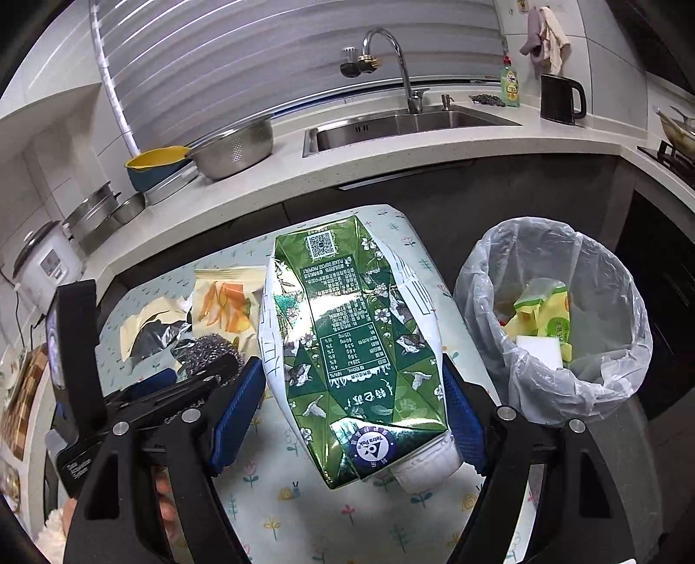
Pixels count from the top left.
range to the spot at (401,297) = 0.111 meters
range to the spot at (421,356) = 0.098 meters
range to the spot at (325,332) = 0.105 meters
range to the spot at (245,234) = 0.511 meters
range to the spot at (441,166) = 0.466 meters
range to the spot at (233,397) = 0.084 meters
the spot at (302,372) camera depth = 0.098 meters
